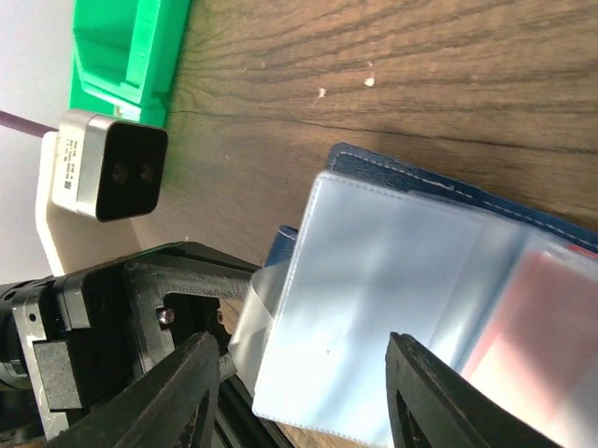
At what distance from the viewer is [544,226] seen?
0.106 metres

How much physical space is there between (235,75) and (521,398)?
0.826 feet

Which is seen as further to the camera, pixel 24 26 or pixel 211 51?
pixel 24 26

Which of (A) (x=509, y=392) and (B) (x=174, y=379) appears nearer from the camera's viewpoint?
(B) (x=174, y=379)

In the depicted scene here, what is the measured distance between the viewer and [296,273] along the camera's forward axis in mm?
117

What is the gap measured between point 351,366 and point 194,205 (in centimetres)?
24.5

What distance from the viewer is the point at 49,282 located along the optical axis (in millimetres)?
135

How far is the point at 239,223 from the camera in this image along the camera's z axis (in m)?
0.260

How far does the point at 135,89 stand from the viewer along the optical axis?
0.343m

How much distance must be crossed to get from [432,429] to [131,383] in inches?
5.15

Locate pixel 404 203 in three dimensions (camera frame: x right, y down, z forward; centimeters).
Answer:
(3.3, -0.6, 11.2)

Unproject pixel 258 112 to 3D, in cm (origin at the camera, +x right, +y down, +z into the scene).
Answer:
(-2.5, -7.3, 23.9)

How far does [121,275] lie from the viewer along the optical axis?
5.76 inches

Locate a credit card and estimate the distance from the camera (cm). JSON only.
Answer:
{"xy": [546, 317], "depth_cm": 10.5}

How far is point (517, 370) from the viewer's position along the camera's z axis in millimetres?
110

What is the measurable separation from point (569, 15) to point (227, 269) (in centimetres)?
14.3

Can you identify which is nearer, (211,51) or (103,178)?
(103,178)

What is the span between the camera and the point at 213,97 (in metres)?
0.298
